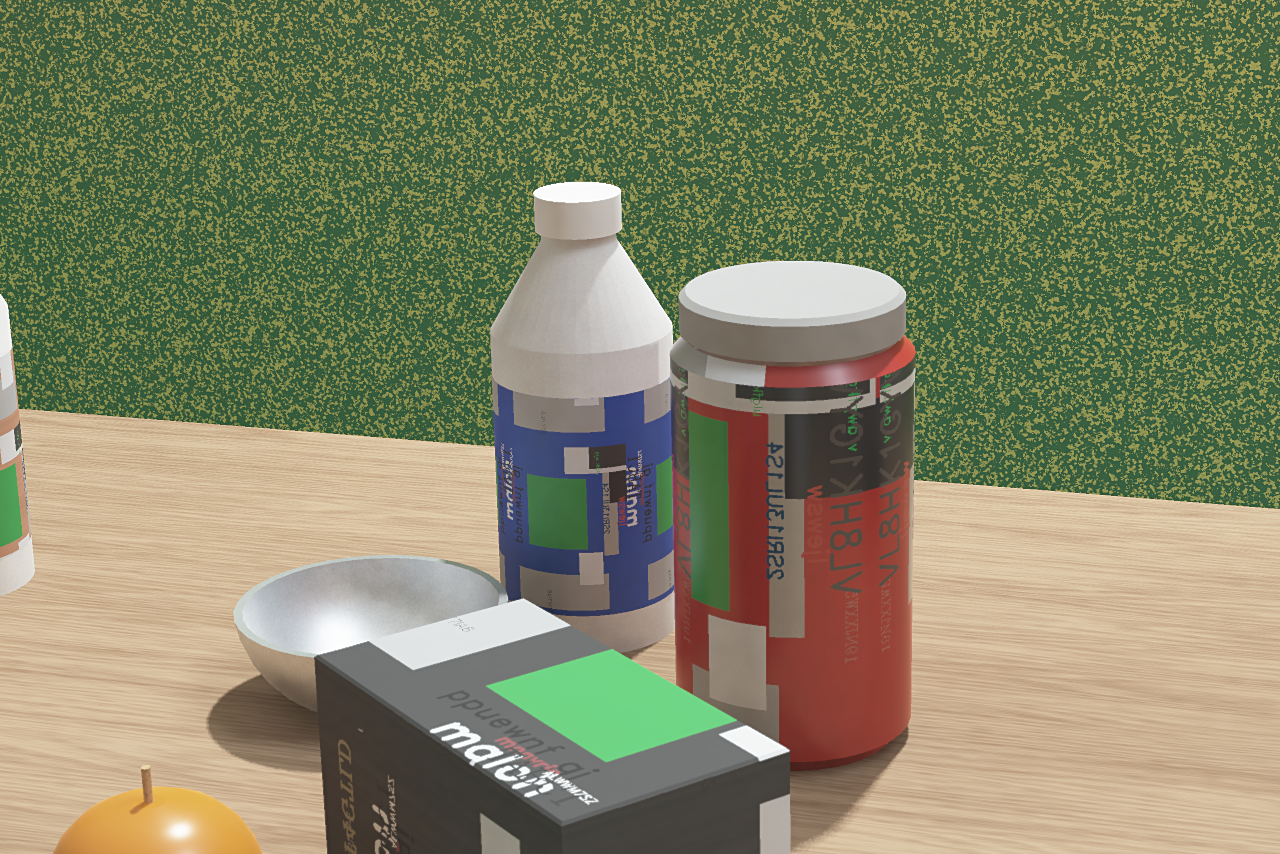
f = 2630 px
How far does the camera sit from the bottle at (x=585, y=428), in cm? No need to be exact. Format: JSON
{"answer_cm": 89}
Need the farther of the jar at (x=795, y=504) and the point at (x=170, y=168) from the camera. Format: JSON
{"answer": "point at (x=170, y=168)"}
does the point at (x=915, y=608) sit closer to the lens than the point at (x=863, y=673) does
Format: JSON
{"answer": false}
